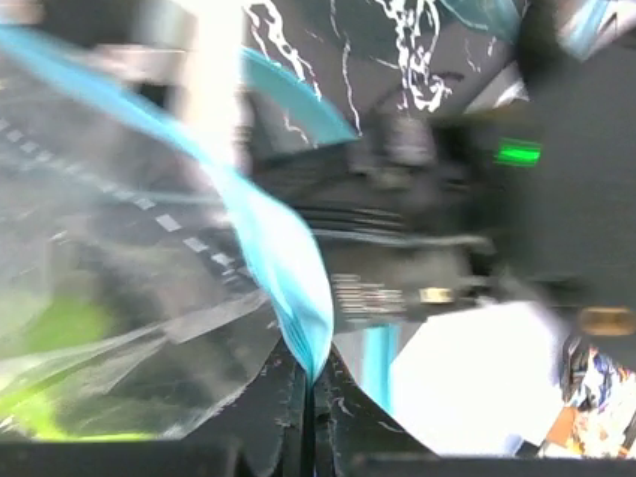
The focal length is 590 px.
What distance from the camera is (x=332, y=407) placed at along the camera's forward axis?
0.09 metres

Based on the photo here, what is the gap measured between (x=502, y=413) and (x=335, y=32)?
1.748 ft

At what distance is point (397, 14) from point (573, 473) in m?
0.38

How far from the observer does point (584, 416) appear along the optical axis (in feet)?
10.49

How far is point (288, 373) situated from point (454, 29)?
381 mm

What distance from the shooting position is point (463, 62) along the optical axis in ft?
1.48

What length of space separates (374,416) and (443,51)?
383 mm

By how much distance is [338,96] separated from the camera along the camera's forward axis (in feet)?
1.18

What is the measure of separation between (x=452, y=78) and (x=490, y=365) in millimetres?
332

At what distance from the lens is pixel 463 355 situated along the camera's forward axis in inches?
22.59

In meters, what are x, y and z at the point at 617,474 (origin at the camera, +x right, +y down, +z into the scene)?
(0.017, 0.014, 0.033)

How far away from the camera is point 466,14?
0.42 m

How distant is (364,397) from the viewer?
0.10 metres

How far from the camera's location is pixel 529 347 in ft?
2.32

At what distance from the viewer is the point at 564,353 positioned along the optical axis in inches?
32.11

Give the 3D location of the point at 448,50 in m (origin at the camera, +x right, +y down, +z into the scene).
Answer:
(0.095, -0.137, 0.431)

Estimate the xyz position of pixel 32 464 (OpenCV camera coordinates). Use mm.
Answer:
(-16, 13, 33)
